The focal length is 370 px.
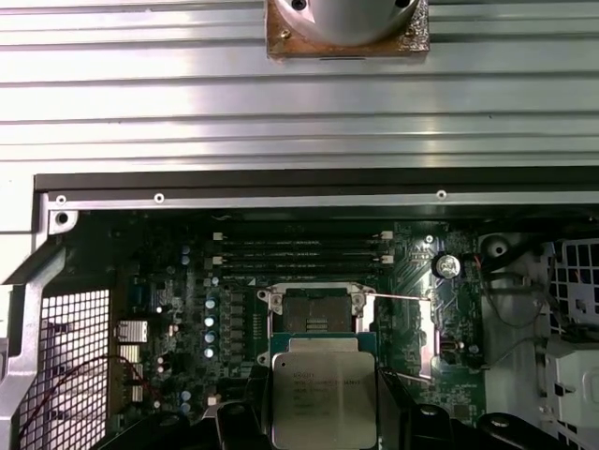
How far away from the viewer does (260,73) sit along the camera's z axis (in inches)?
14.25

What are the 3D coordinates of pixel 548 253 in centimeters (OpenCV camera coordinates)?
(22.0, 2.2, 32.3)

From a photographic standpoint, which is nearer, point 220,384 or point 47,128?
point 220,384

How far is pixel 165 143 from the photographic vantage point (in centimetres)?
35.9

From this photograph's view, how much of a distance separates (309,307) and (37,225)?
8.12 inches

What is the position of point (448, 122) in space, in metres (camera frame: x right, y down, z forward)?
(0.143, -0.102, 0.353)

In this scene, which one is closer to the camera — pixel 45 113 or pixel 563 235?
pixel 563 235

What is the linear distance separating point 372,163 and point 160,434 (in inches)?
11.80

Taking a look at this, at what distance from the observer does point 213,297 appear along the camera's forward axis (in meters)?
0.323

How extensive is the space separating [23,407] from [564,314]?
0.384m

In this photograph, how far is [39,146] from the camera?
36.3cm

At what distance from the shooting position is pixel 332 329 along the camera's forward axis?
318 mm

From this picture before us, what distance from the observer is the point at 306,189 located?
18.0cm

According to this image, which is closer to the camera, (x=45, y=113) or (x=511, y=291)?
(x=511, y=291)

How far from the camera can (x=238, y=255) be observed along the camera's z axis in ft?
1.069

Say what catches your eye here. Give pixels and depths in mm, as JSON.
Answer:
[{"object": "cpu", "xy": [325, 398], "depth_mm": 145}]

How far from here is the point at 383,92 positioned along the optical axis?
14.07 inches

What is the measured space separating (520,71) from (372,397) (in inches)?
13.99
